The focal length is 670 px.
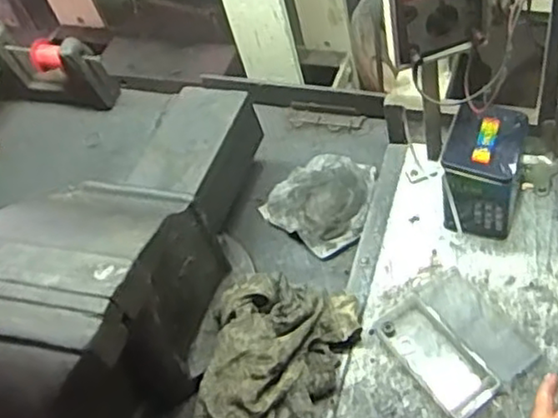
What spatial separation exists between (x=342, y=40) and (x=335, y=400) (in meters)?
1.01

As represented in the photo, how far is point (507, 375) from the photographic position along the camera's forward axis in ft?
2.48

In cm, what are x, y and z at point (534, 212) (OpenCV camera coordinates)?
(36.2, 0.6, 89.9)

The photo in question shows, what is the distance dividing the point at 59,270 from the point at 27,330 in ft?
0.22

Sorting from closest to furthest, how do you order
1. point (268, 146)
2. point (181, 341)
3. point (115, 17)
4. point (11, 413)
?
1. point (11, 413)
2. point (181, 341)
3. point (268, 146)
4. point (115, 17)

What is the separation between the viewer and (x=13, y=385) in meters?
0.65

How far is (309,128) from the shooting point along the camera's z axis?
1.14 m

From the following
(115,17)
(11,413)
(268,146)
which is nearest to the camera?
(11,413)

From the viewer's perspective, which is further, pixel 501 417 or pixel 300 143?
pixel 300 143

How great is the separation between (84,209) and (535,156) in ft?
2.02

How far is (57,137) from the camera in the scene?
48.91 inches

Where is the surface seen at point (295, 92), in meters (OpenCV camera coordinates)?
(0.033, -0.203, 1.167)

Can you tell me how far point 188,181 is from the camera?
894 millimetres

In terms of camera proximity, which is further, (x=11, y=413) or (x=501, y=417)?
(x=501, y=417)

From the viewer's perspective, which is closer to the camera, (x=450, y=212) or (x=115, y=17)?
(x=450, y=212)

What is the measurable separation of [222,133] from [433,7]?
1.171 ft

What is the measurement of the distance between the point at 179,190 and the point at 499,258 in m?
0.43

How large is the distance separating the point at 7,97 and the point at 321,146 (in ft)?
1.85

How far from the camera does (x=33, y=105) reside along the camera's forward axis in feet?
4.20

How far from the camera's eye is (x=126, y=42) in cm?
172.5

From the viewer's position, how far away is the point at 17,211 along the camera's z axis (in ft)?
2.59

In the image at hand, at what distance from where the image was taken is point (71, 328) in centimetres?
65.0

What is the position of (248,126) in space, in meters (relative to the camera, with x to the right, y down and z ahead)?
(-0.040, -0.122, 1.016)
